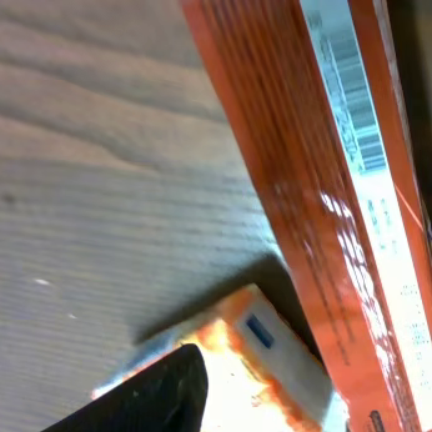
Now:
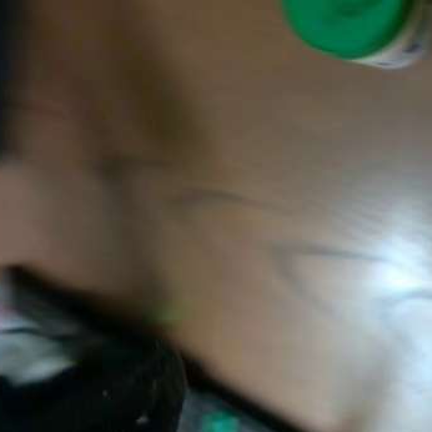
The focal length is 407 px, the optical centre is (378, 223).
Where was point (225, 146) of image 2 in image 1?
out of view
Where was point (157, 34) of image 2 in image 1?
out of view
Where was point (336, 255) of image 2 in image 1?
out of view
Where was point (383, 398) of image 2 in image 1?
out of view
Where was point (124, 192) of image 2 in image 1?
out of view
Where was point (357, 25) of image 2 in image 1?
out of view
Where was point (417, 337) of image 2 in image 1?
out of view
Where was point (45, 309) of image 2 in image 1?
out of view
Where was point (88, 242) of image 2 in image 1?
out of view
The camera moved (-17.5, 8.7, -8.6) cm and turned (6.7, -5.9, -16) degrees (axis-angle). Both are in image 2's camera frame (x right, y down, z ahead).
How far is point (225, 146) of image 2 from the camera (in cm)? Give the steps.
In image 1: out of view, so can't triangulate
Depth by eye ≈ 33.2 cm
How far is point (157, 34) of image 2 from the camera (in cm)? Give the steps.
In image 1: out of view, so can't triangulate
Depth by eye ≈ 32.6 cm
